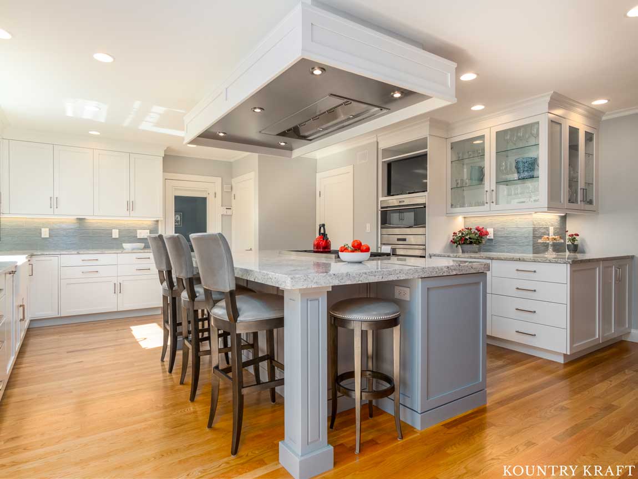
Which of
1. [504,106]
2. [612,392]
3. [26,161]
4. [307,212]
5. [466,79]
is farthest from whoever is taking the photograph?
[307,212]

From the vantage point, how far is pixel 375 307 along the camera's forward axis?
77.5 inches

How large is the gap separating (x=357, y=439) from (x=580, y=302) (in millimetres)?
2552

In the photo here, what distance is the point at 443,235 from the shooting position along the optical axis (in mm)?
4387

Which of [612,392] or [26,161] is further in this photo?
[26,161]

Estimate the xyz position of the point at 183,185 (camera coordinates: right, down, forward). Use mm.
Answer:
(-2148, -861, 6020)

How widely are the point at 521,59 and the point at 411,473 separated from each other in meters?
2.83

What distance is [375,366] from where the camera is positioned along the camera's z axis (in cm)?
237

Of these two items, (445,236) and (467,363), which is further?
(445,236)

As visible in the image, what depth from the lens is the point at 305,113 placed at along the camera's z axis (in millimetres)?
2600

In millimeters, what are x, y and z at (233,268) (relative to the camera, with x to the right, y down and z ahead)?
(-432, 149, 1927)

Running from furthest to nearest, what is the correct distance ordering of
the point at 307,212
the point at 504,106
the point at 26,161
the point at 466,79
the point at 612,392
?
the point at 307,212, the point at 26,161, the point at 504,106, the point at 466,79, the point at 612,392

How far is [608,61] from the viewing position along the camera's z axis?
283cm

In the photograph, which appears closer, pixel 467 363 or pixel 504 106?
pixel 467 363

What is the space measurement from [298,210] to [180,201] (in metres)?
1.88

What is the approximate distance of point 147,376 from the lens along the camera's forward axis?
2.96 metres

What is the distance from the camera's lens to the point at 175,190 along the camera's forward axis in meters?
5.97

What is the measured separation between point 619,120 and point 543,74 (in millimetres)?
1649

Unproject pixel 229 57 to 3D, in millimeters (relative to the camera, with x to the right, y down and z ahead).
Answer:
(-652, -1331, 2781)

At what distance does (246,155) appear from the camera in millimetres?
5945

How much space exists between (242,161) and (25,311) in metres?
3.47

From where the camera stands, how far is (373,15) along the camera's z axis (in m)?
2.22

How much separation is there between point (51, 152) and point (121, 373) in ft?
10.9
